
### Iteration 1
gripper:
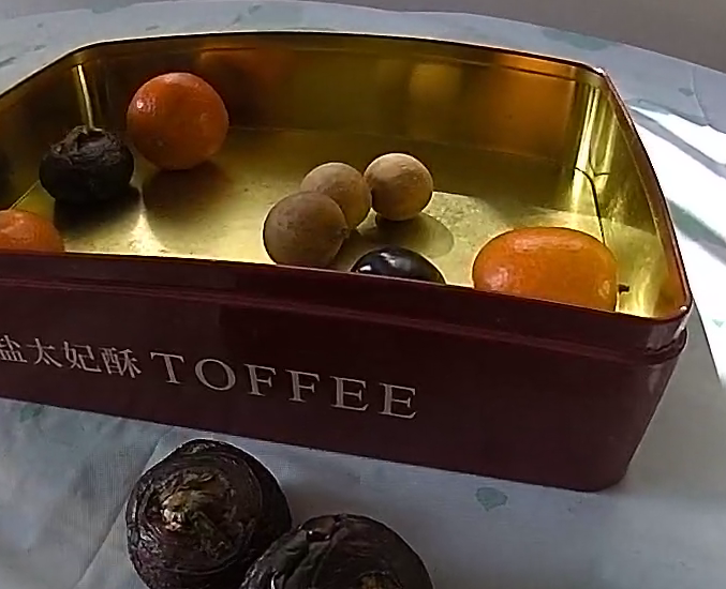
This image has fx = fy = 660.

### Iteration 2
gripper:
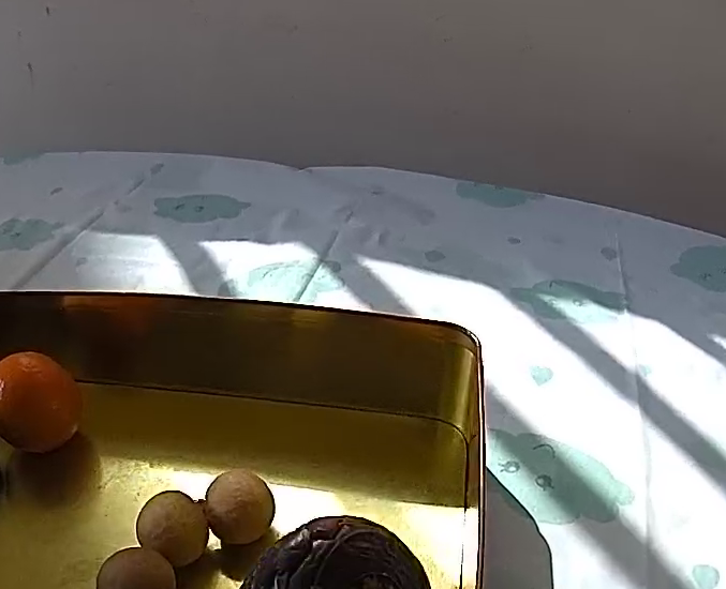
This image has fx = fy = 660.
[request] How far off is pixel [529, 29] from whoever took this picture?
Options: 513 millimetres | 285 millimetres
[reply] 513 millimetres
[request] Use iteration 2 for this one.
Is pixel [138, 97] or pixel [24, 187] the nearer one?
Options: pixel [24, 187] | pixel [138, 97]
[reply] pixel [24, 187]
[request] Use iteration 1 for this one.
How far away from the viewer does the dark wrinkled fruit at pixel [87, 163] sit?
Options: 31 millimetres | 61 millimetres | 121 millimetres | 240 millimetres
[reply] 240 millimetres
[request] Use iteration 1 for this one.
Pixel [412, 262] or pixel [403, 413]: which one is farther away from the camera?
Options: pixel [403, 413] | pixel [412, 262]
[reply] pixel [412, 262]
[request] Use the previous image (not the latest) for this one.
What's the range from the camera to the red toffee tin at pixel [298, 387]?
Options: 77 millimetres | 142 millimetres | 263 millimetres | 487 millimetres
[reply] 142 millimetres
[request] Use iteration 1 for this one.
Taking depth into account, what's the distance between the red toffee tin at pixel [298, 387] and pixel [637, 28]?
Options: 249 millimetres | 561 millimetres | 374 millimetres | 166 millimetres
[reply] 561 millimetres
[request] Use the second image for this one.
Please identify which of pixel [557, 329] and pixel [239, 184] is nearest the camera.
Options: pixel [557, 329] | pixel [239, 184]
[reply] pixel [557, 329]
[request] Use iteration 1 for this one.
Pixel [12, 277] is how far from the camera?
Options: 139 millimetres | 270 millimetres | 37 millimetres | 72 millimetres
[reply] 139 millimetres
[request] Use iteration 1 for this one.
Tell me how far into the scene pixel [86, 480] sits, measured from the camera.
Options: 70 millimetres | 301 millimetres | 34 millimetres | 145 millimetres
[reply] 145 millimetres
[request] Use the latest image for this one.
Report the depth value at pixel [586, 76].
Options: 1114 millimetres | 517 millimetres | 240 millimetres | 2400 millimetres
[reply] 517 millimetres
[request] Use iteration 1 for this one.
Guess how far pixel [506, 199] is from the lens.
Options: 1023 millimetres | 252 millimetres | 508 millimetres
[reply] 252 millimetres
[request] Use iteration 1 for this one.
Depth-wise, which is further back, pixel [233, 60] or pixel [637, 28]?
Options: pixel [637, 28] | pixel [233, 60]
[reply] pixel [637, 28]
